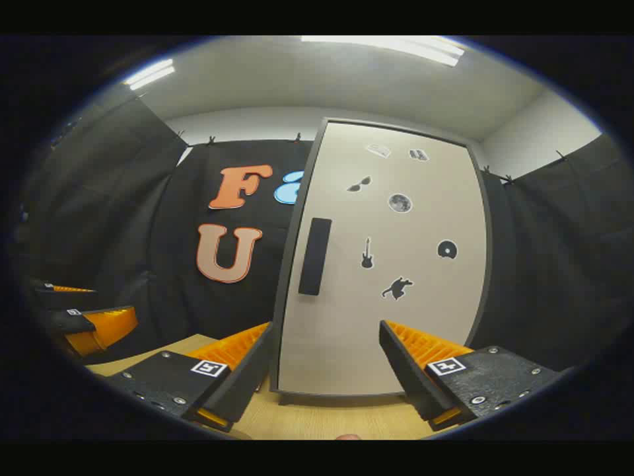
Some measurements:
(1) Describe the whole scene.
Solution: A gripper with orange and black fingers faces a pale, dark-framed door-like panel standing on a light wooden surface. The panel has several black, white and grey stickers on it, including a guitar and a record. Black curtains hang behind it, with large colourful letters on the left and ceiling lights above.
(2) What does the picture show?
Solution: A fisheye view of a gripper in front of a pale panel decorated with stickers, with black curtains around it.
(3) Is the spot at pixel (404, 173) further away from the camera than the spot at pixel (440, 280)? Write 1 for yes and 0 for no.
Solution: 1
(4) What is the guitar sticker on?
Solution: The guitar sticker is on the pale panel with the dark frame.
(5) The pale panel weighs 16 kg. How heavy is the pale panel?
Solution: The pale panel weighs 16 kg.
(6) Looking at this photo, what's the depth of the dark vertical handle seen at (314, 256)? Answer in a sentence.
Solution: The depth is 333 mm.
(7) I want to know how far the spot at pixel (354, 233) is from the camera. Tell me briefly.
Solution: About 359 mm from the camera.
